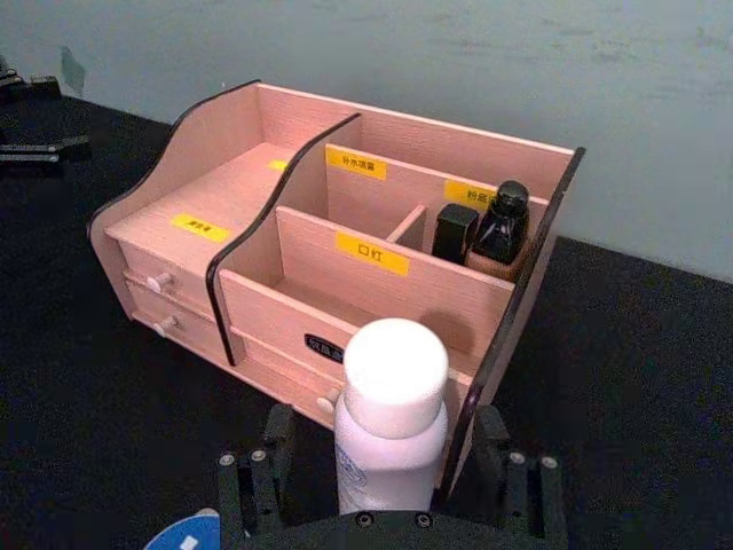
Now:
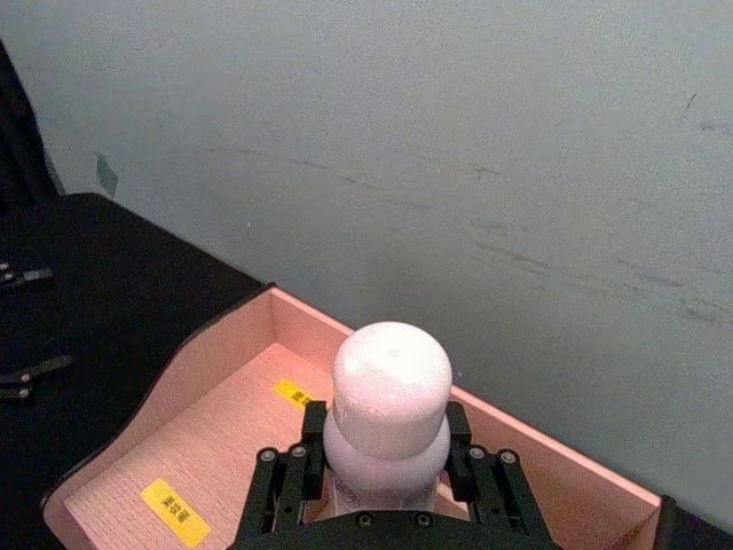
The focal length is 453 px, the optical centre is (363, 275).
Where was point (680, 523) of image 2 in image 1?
[606, 255]
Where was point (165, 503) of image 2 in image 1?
[190, 224]
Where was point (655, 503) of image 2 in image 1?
[570, 152]
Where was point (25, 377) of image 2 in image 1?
[52, 148]
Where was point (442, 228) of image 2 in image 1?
[399, 33]
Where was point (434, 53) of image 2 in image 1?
out of view
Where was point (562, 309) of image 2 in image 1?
[504, 86]
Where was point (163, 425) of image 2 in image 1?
[177, 188]
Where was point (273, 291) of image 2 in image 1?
[259, 85]
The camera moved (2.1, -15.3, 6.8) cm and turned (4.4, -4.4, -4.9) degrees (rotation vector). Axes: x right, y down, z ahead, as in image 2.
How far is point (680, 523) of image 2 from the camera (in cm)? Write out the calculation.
Same point in image 1: (606, 255)
Lens distortion: small
Without the rotation = (606, 255) rotated by (-4.4, 4.4, 4.9) degrees = (653, 313)
Disparity in y = 313 − 523 = -210 px
Pixels from centre = 313 − 275 = 38 px
Depth = (focal length × move down − pixels from centre × move ahead) ÷ disparity = (453 × (-15.3) − 38 × 6.8) ÷ (-210) = (-6930.9 − 258.4) ÷ (-210) = -7189.3 ÷ (-210) = 34.2 cm
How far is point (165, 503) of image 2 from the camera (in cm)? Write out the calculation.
Same point in image 1: (190, 224)
Lens distortion: small
Without the rotation = (190, 224) rotated by (-4.4, 4.4, 4.9) degrees = (233, 247)
Disparity in y = 247 − 503 = -256 px
Pixels from centre = 247 − 275 = -28 px
Depth = (focal length × move down − pixels from centre × move ahead) ÷ disparity = (453 × (-15.3) − (-28) × 6.8) ÷ (-256) = (-6930.9 − (-190.4)) ÷ (-256) = -6740.5 ÷ (-256) = 26.3 cm
